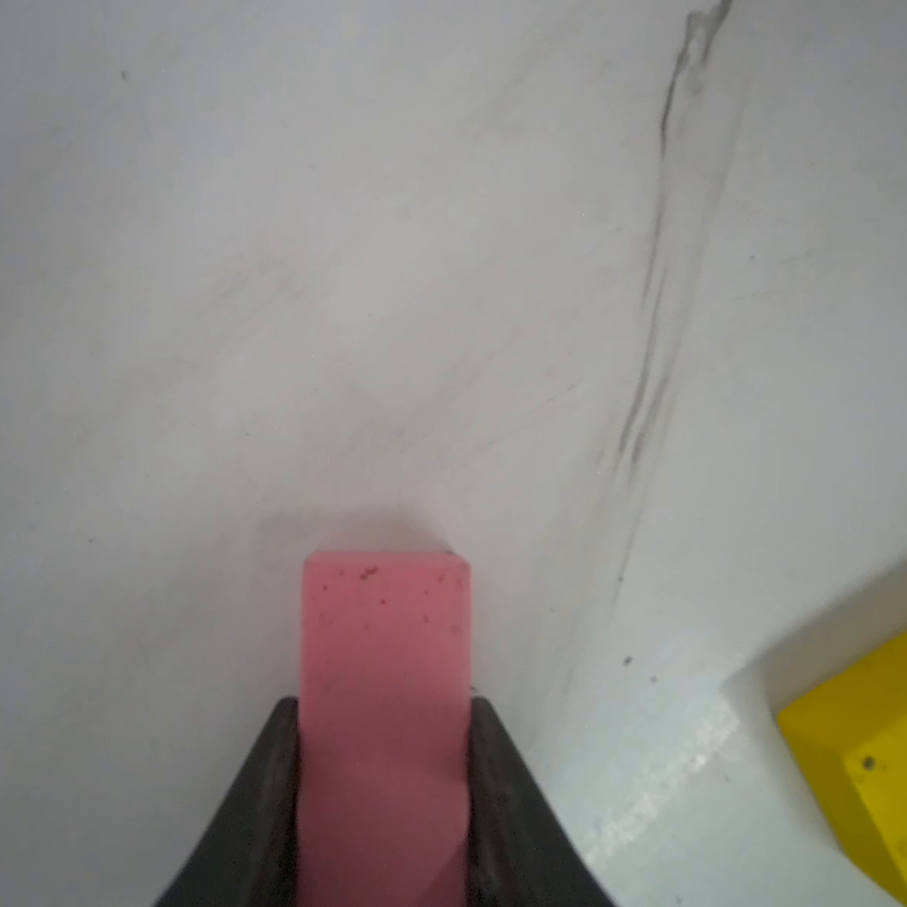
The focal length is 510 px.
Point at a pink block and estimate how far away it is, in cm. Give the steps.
Position in the image: (383, 810)
Opposite edges: (299, 729), (467, 730)
Apparent size = √((467 - 299)² + (730 - 729)²) = 168 px
Real size ≈ 2.8 cm
Distance from the camera = focal length · real size / apparent size = 510 · 2.8 / 168 = 8.5 cm
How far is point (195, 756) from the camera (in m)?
0.097
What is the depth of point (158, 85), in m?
0.107
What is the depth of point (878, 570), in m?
0.100
